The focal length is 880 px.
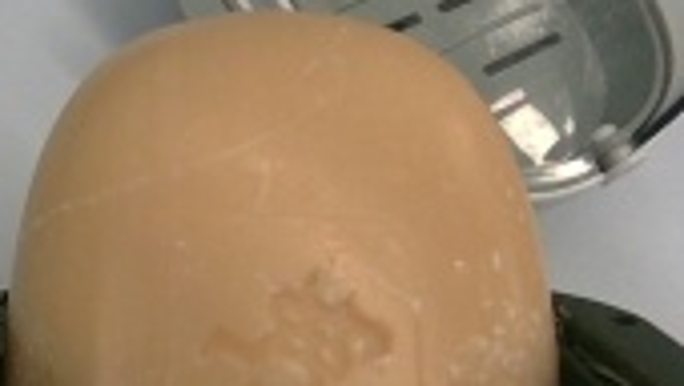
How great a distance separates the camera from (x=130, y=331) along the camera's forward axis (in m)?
0.07

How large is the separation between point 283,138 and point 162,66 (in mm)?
16

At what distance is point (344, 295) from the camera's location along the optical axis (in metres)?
0.08

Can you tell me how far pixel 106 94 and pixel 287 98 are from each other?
0.02m

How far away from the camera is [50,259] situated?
8.0cm

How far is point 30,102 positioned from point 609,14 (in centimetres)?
12.5

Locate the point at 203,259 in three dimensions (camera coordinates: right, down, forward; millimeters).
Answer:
(-12, 6, 77)

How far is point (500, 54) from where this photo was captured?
0.607 ft

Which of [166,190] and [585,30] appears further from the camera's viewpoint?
[585,30]

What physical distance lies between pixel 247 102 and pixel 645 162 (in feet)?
0.55

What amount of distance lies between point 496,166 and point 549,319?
1.6 centimetres

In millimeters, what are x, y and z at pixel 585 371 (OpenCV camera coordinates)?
(23, 17, 87)

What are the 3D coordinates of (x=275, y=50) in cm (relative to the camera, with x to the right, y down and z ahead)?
(-0.7, -1.4, 9.1)

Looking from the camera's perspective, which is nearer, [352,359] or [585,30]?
[352,359]

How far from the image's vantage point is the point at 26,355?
0.257ft

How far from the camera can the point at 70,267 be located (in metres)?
0.08

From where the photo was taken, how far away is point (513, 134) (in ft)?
0.57

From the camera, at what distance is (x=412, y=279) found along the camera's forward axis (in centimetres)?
8.0

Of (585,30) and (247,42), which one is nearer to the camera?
(247,42)

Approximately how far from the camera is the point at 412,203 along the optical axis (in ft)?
0.28
